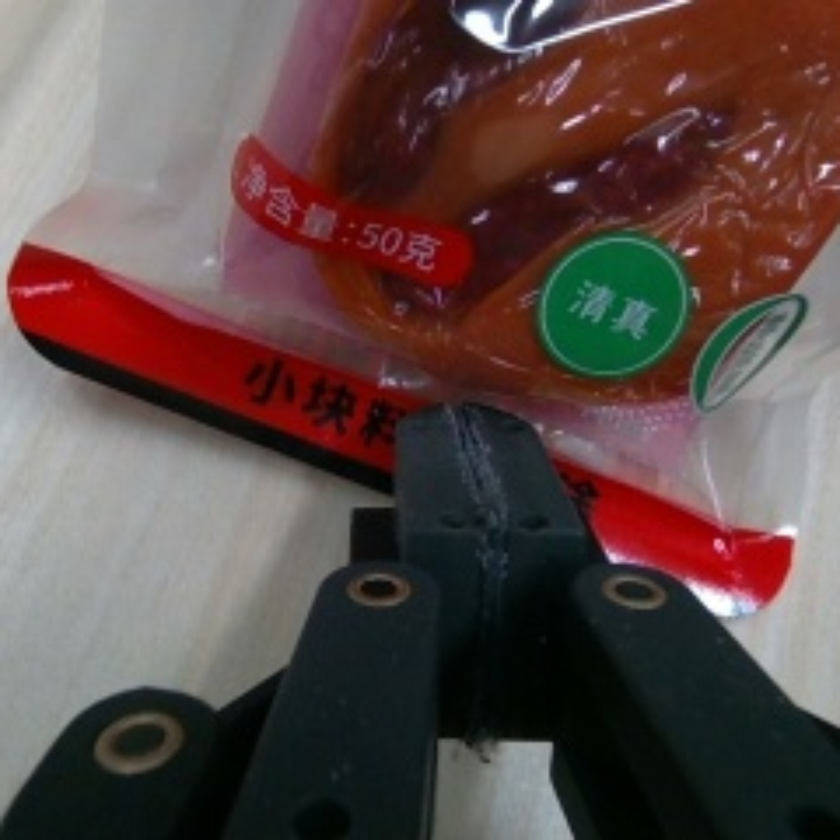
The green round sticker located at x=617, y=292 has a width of 18 mm.
